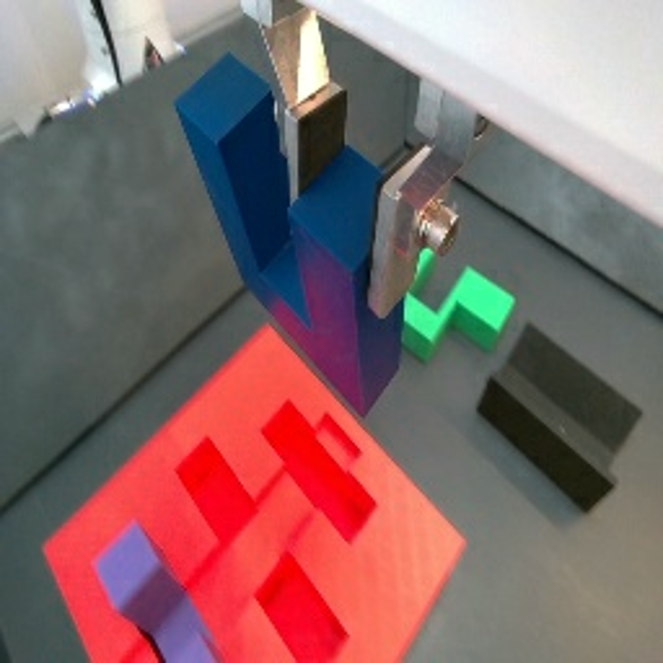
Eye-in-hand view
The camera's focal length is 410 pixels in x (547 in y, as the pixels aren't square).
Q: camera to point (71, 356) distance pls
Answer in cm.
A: About 40.1 cm.
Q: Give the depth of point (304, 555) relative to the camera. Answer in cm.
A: About 30.6 cm from the camera.
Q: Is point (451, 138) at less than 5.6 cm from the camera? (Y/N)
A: N
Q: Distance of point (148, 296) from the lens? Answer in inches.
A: Close to 17.3 in.
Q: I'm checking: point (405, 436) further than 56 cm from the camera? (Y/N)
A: N
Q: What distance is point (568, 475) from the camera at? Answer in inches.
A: About 14.4 in.
